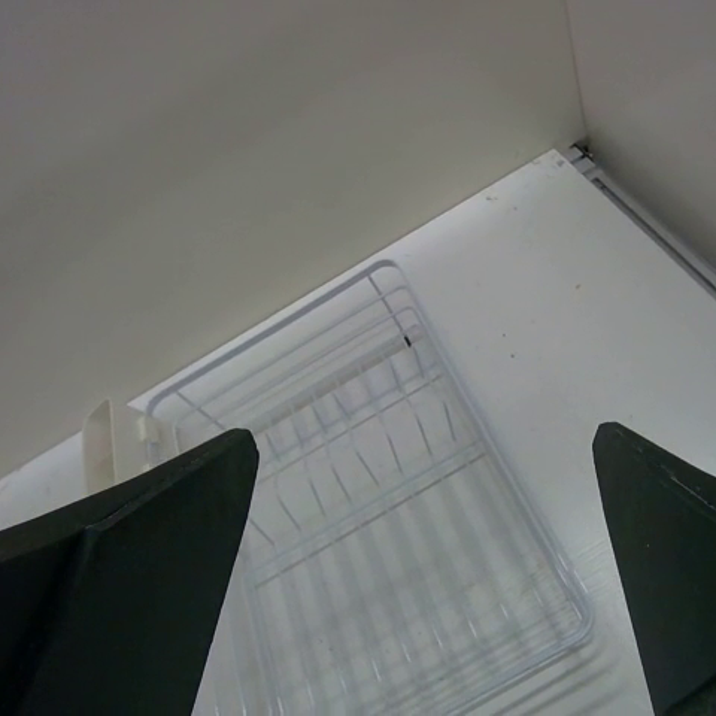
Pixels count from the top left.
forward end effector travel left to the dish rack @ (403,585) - 109mm
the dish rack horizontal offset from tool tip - 32mm left
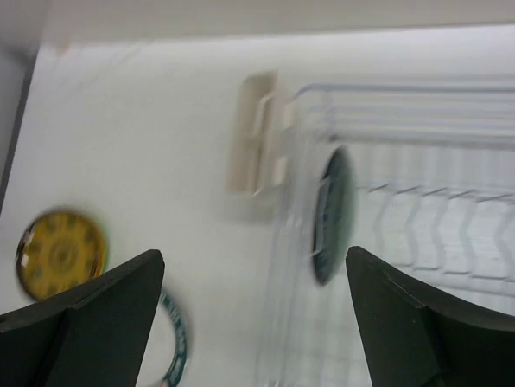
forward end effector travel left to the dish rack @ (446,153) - 239mm
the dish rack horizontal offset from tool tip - 229mm right
